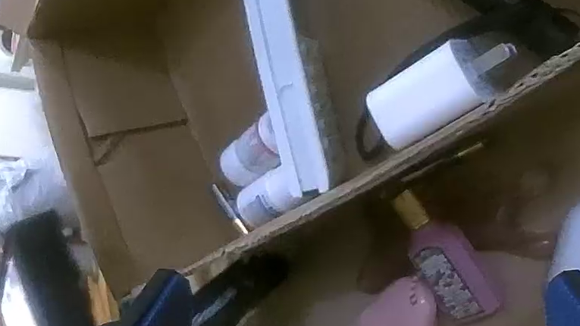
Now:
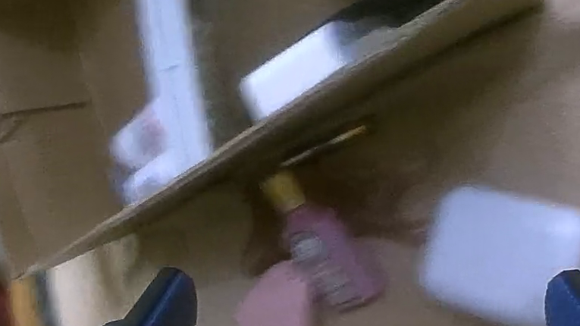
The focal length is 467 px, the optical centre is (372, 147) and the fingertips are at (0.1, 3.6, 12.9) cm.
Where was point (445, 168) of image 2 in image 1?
[568, 181]
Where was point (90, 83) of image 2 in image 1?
[185, 102]
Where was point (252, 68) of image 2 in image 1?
[367, 87]
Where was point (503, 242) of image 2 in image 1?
out of view
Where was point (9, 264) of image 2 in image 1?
[101, 279]
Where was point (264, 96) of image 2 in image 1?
[387, 116]
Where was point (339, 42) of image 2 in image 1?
[462, 62]
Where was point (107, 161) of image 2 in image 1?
[211, 179]
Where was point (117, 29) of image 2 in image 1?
[214, 49]
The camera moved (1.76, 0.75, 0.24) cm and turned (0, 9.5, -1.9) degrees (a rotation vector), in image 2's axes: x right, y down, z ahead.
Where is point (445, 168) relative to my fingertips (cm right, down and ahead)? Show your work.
Match in image 1: (568, 181)
Lens distortion: too large to triangulate
Estimated depth ≈ 17.4 cm
Right of the camera = (x - centre x) * depth / focal length = (445 - 372) * 17.4 / 467 = 2.7 cm
Down from the camera = (y - centre y) * depth / focal length = (168 - 147) * 17.4 / 467 = 0.8 cm
From the fingertips = (right, down, depth) - fingertips = (2.7, 0.8, 17.4) - (0.1, 3.6, 12.9) = (2.6, -2.8, 4.5) cm
If I closed now, would that point be between the fingertips? no
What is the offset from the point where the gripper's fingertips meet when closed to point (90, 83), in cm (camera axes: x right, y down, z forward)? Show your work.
Match in image 1: (185, 102)
Lens distortion: too large to triangulate
Estimated depth ≈ 28.5 cm
Right of the camera ≈ -19.9 cm
Down from the camera ≈ -4.5 cm
From the fingertips = (right, down, depth) - fingertips = (-19.9, -4.5, 28.5) - (0.1, 3.6, 12.9) = (-20.0, -8.1, 15.6) cm
If I closed now, would that point be between the fingertips? no
